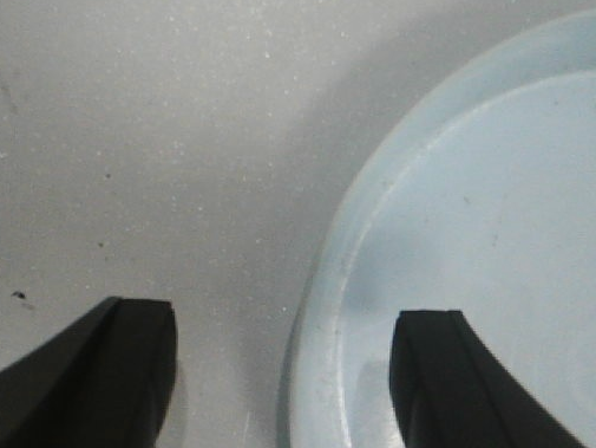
Depth of the point at 381,391 from the viewer?
Answer: 152 mm
From this vantage point, how far off is the point at 307,294?
Answer: 144 mm
What's the camera depth reading for the point at 267,274?
Answer: 149 mm
Find out if the point at 118,144 is farther than 210 mm from the camera
(Y/N)
Answer: N
Let me know the depth of the point at 289,281.
Answer: 150 mm
What is the distance between the point at 395,219 and the point at 289,281, measured point to point?
Answer: 32 mm
distance the point at 267,274 and the point at 118,144
Answer: 50 mm
